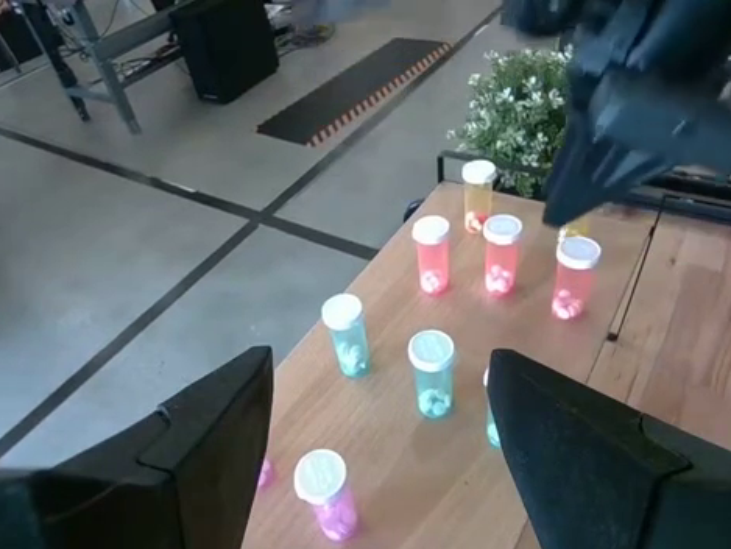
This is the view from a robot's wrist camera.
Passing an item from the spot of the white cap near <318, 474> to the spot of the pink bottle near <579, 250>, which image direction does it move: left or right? right
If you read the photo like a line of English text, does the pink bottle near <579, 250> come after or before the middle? after
